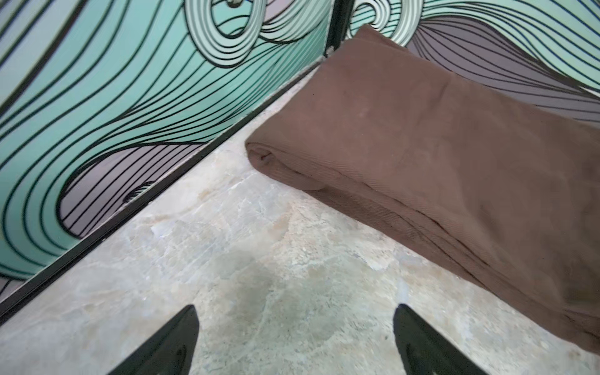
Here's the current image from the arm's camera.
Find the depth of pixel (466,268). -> 16.2 centimetres, roughly.
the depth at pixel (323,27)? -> Looks like 39.5 centimetres.
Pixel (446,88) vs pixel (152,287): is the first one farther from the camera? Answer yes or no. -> yes
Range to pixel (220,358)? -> It's 13.5 centimetres away.
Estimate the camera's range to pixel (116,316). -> Close to 14.0 centimetres.
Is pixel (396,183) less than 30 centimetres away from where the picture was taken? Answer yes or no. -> yes
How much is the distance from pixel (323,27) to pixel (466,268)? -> The distance is about 42.3 centimetres.
